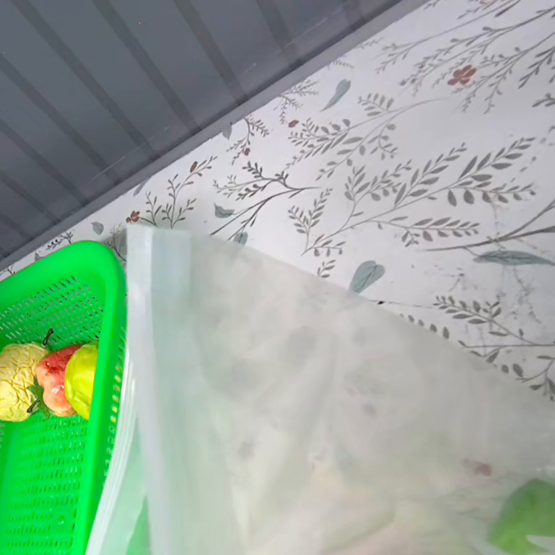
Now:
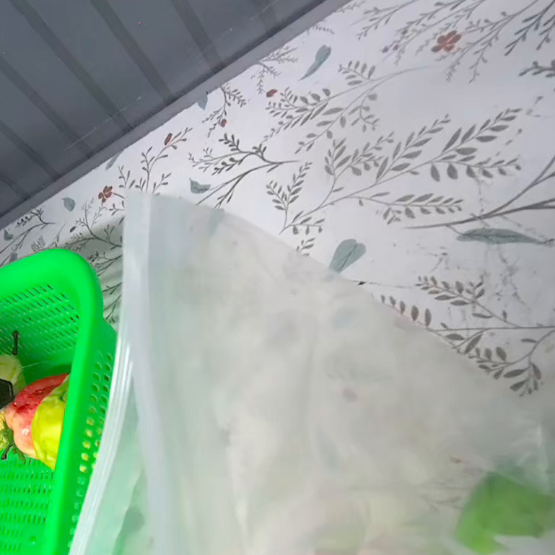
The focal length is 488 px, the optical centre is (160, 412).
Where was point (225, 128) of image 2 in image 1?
[248, 156]
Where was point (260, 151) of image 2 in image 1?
[282, 178]
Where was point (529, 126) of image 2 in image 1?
[543, 154]
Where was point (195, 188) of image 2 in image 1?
[219, 212]
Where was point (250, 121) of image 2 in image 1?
[272, 150]
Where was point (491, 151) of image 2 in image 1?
[506, 178]
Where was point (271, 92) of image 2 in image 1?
[292, 123]
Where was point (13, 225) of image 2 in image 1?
[43, 247]
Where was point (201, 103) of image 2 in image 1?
[226, 133]
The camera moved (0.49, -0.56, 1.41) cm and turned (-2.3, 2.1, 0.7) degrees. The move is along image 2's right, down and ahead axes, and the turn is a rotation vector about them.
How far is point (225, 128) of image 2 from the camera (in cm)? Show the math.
Match in image 1: (248, 156)
Lens distortion: small, but non-square pixels can throw off triangulation
Depth by eye ~ 41.1 cm
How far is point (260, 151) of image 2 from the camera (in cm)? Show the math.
Match in image 1: (282, 178)
Lens distortion: small, but non-square pixels can throw off triangulation
Depth by eye ~ 38.0 cm
